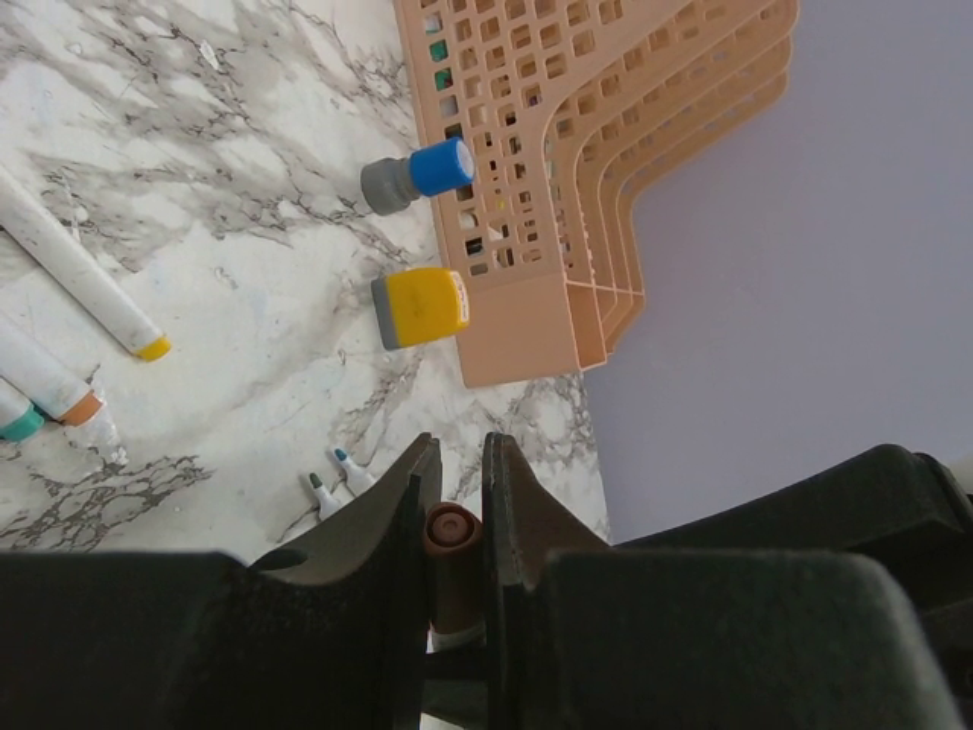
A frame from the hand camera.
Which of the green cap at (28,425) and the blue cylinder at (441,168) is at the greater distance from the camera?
The blue cylinder.
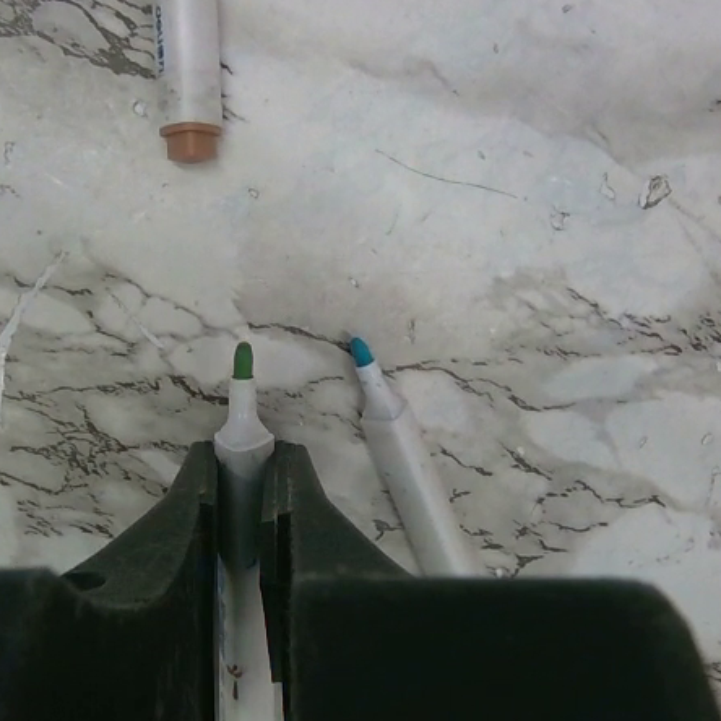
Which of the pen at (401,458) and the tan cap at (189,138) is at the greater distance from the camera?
The pen.
